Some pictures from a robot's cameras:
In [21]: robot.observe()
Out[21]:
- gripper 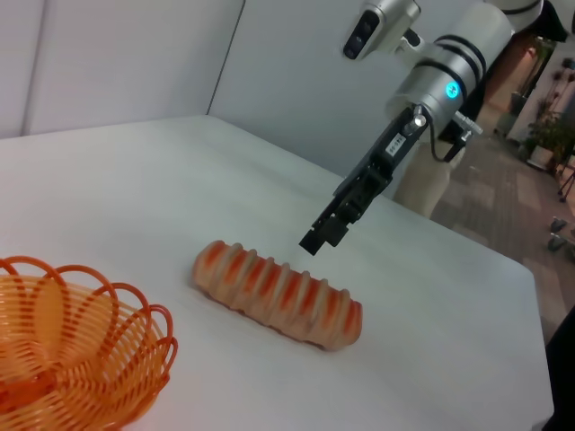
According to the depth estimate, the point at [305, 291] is 0.42 m from the camera.
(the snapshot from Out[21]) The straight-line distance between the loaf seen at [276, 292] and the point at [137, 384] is 0.14 m.
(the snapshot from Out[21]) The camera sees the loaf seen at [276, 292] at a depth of 0.41 m.
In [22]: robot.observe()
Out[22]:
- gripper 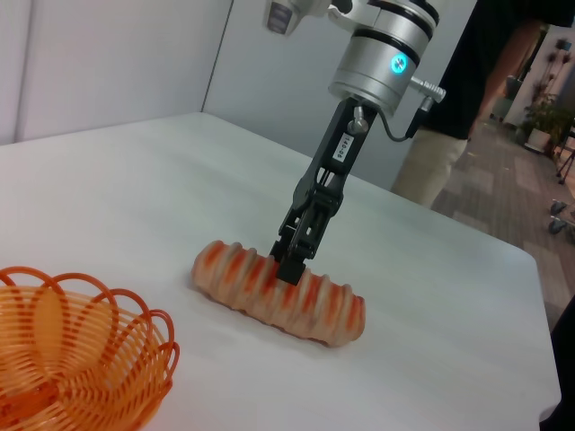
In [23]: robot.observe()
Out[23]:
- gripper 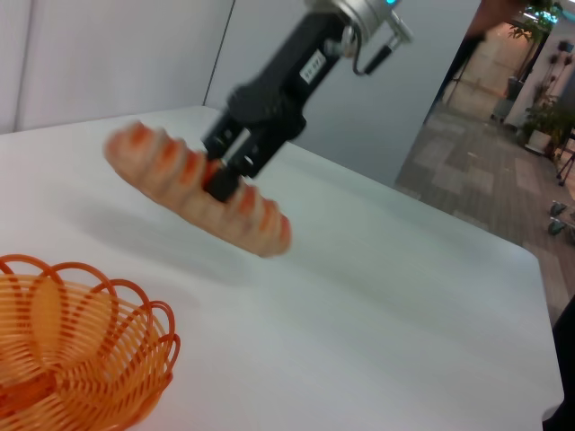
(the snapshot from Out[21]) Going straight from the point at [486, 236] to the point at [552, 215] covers 1.34 m.
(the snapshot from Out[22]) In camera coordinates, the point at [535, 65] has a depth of 5.30 m.
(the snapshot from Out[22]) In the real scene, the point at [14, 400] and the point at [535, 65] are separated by 5.85 m, point to point.
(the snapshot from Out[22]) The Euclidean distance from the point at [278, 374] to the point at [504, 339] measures 0.26 m.
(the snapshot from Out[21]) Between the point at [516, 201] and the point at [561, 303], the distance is 1.68 m.
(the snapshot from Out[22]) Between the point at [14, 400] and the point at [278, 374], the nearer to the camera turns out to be the point at [14, 400].
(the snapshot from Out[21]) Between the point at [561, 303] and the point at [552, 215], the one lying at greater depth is the point at [552, 215].
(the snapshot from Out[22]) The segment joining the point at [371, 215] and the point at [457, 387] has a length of 0.31 m.
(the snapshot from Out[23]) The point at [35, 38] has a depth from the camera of 0.53 m.
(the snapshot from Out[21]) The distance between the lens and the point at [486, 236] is 3.08 m.
